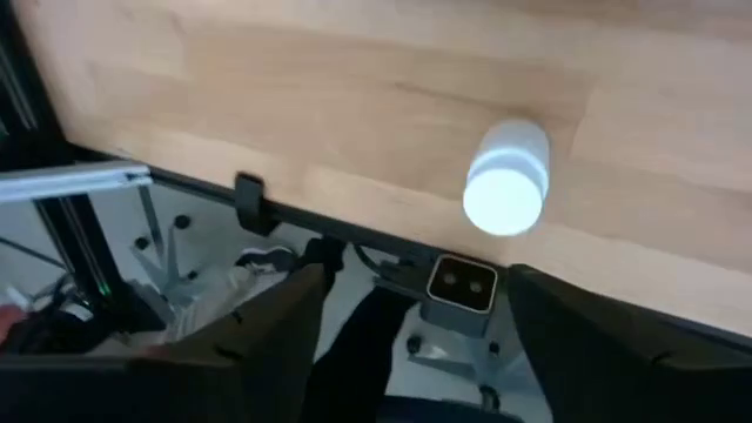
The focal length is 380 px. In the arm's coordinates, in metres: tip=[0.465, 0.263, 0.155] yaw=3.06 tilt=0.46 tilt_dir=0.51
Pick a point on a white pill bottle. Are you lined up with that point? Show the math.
White pill bottle: at (508, 175)
Where the gripper would land: (495, 108)
Error right in the picture ≈ 0.017 m
Error up in the picture ≈ -0.006 m
Picture right, in the arm's axes = (cos(yaw), sin(yaw)) = (cos(3.06), sin(3.06)) = (-0.997, 0.082)
Picture up, in the arm's axes = (-sin(yaw), cos(yaw)) = (-0.082, -0.997)
Move = error right · picture right + error up · picture up = 0.017 · (-0.997, 0.082) + (-0.006) · (-0.082, -0.997) = (-0.016, 0.007) m
New position = tip + move = (0.465, 0.263) + (-0.016, 0.007) = (0.449, 0.270) m
Distance to move = √((-0.016)² + 0.007²) = 0.017 m
Lined up (within 0.02 m)? 0.017 < 0.02, so yes
